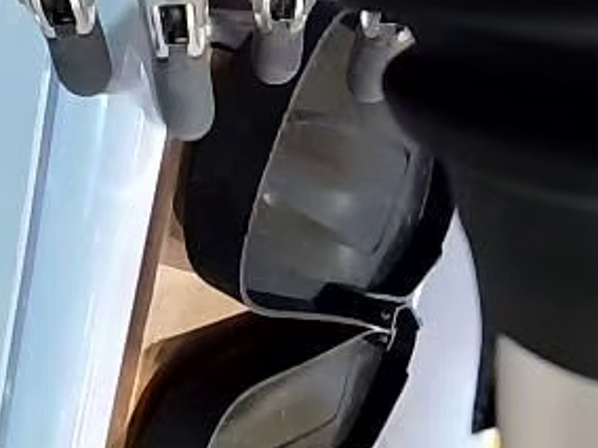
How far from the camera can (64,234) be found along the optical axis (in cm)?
16.0

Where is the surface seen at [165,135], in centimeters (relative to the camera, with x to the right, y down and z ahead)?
(-3.4, -2.3, 16.4)

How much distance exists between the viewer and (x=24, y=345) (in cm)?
16.7

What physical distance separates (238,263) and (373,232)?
18.8 centimetres

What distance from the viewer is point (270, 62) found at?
0.167m

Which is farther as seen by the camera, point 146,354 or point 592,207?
point 146,354

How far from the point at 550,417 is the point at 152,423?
9.82 inches

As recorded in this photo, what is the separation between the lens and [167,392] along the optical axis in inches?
11.47

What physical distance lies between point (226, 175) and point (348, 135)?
121 millimetres

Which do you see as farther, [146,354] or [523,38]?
[146,354]

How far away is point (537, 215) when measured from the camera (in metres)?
0.058

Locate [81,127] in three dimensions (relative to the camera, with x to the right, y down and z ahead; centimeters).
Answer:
(-5.3, -2.4, 15.4)

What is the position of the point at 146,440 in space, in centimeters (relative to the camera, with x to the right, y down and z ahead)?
(-6.8, 9.6, 28.7)

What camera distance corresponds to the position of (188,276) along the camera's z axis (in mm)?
292

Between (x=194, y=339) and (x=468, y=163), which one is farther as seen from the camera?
(x=194, y=339)

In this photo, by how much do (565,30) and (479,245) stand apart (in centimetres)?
2.2

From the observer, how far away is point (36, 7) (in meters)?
0.124

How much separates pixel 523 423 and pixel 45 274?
0.128m

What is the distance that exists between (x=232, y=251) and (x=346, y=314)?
12.6 cm

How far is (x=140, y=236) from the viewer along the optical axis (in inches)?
6.62

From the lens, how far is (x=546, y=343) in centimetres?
6.3
